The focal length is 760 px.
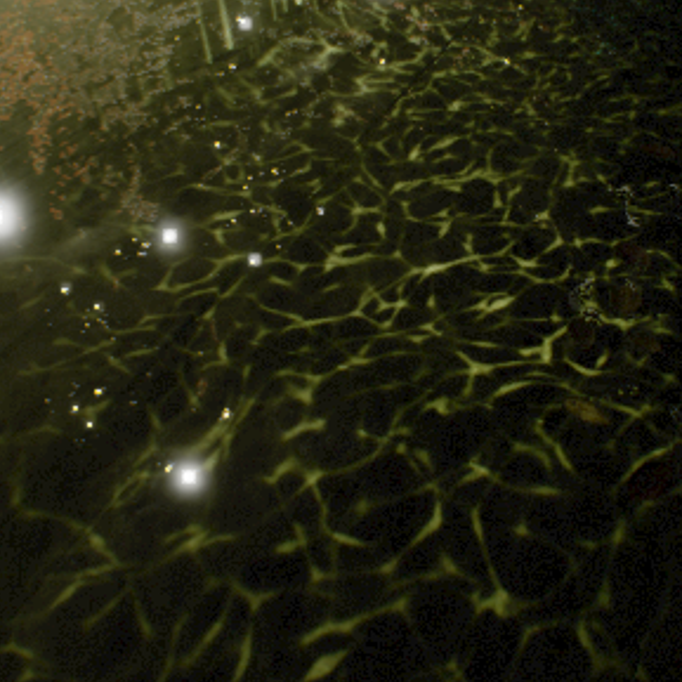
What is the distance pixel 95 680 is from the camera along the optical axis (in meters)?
6.18

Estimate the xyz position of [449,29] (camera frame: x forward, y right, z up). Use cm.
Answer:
(1344, 203, 590)

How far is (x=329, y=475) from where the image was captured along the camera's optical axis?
23.2 feet

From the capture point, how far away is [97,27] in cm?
918

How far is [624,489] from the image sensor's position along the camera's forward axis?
6.36 m

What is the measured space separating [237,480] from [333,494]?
896 millimetres

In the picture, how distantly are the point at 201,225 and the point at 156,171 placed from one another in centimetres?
109

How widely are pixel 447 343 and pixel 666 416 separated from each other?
90.4 inches

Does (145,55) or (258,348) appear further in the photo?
(145,55)

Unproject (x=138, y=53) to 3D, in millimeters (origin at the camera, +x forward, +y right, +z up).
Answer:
(9875, -2630, 3794)

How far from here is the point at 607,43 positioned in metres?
12.9

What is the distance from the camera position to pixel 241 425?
24.8 ft

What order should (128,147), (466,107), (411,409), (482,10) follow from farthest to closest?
(482,10) → (466,107) → (128,147) → (411,409)

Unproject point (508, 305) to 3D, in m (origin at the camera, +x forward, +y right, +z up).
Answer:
(8.34, 1.89, 0.41)

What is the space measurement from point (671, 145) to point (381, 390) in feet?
19.6

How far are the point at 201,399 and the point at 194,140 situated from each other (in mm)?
4220

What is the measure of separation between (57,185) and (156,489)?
4.06 meters

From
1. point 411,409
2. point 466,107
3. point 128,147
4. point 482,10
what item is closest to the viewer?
point 411,409

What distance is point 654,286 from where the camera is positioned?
316 inches

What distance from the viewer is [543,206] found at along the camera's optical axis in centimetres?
958

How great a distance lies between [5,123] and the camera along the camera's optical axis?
337 inches

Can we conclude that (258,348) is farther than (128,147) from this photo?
No

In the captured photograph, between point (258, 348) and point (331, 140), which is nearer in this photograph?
point (258, 348)
